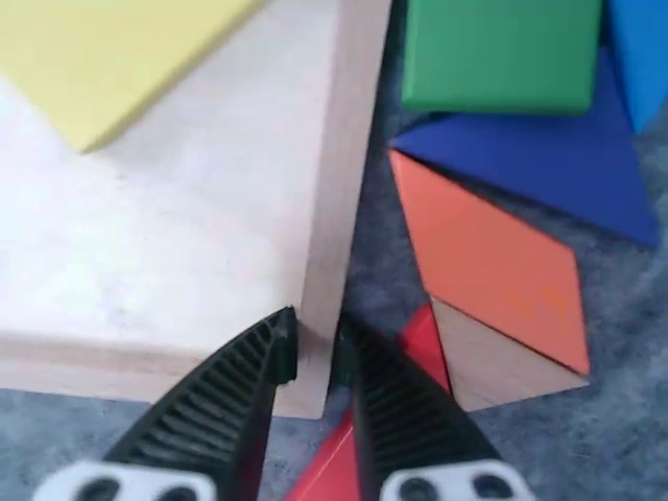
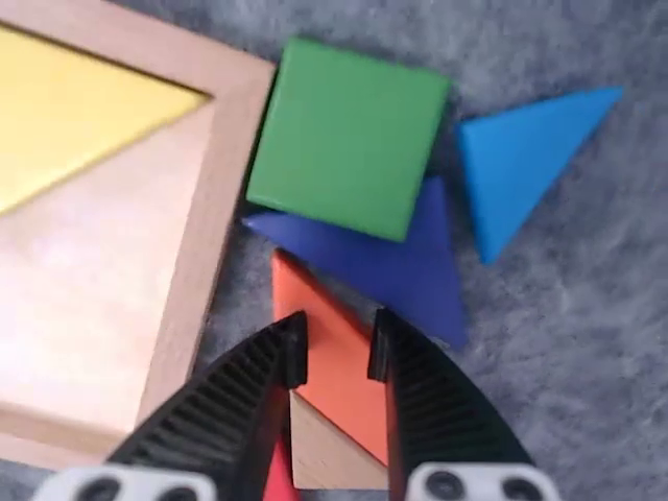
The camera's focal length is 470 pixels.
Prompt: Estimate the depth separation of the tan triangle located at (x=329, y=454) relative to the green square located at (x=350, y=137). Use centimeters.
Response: 4.2

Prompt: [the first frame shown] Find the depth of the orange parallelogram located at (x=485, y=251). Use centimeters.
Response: 12.0

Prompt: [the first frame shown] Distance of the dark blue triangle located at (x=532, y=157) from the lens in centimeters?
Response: 11.2

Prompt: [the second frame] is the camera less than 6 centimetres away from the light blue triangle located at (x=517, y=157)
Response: no

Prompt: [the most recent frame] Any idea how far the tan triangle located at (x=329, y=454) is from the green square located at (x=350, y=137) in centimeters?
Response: 9.3

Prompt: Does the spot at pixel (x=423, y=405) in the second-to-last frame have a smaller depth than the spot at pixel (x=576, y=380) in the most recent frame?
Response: yes

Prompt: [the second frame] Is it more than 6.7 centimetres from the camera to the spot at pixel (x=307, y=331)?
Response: yes

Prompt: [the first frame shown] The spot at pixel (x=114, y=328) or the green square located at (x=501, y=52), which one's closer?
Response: green square located at (x=501, y=52)

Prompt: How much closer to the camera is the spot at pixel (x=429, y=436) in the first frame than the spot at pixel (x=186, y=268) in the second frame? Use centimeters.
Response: 3.0

